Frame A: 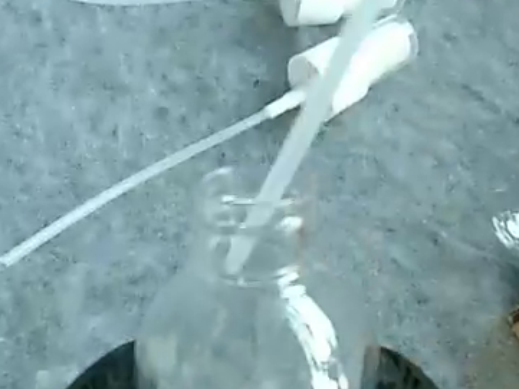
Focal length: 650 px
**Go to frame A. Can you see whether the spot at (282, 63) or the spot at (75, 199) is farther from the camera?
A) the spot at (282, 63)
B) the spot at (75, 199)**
A) the spot at (282, 63)

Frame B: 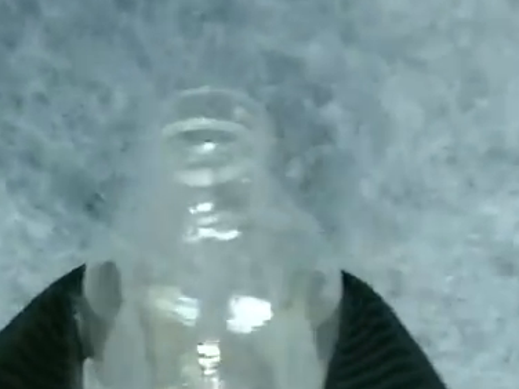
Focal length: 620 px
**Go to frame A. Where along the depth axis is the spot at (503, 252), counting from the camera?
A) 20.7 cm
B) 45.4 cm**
A) 20.7 cm

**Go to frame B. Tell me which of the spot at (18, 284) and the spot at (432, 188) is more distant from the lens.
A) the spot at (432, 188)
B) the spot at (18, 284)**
B) the spot at (18, 284)

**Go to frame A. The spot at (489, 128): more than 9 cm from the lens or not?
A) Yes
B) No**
A) Yes

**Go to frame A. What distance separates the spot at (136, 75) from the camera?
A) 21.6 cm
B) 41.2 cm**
A) 21.6 cm

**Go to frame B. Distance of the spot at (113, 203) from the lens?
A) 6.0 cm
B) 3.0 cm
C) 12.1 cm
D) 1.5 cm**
C) 12.1 cm

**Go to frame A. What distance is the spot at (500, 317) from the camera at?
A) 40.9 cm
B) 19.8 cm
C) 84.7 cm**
B) 19.8 cm

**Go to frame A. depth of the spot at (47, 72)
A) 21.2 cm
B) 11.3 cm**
A) 21.2 cm

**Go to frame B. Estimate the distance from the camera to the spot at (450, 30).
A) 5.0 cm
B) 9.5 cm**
B) 9.5 cm

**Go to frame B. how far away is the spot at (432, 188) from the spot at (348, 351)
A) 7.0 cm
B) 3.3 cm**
B) 3.3 cm

